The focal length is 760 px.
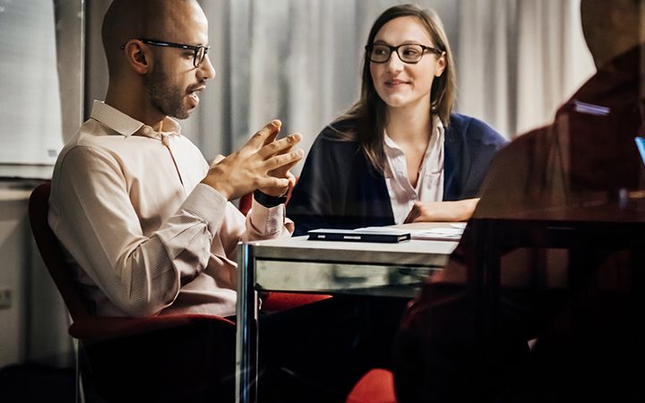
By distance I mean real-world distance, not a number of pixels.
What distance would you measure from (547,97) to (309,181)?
621mm

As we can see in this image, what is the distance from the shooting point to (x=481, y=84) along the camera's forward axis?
70.0 inches

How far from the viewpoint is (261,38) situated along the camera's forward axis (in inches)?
78.7

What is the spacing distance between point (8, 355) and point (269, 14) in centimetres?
129

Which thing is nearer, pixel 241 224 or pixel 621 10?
pixel 621 10

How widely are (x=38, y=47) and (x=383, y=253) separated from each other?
142 cm

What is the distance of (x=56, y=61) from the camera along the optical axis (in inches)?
87.4

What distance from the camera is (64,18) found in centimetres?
220

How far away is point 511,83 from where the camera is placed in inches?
68.6

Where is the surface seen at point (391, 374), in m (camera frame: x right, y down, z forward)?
(0.11, 0.28, 1.24)

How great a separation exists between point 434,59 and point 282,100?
406 millimetres

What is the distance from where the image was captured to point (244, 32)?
202cm

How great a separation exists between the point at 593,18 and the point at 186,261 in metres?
1.05

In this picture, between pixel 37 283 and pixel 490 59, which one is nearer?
pixel 490 59

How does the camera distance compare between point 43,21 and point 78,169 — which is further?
point 43,21

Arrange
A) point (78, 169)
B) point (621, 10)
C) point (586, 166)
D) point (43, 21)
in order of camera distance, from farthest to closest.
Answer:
point (43, 21) → point (78, 169) → point (621, 10) → point (586, 166)

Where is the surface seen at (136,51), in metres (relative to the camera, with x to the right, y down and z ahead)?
(-0.48, -0.39, 1.98)

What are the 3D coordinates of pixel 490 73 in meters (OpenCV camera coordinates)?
(0.39, -0.29, 1.77)

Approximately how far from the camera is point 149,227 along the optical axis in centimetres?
184

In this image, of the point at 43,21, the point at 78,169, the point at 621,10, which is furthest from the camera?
the point at 43,21

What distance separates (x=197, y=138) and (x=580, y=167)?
1044 mm

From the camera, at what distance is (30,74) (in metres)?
2.24

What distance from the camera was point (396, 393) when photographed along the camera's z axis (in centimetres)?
109
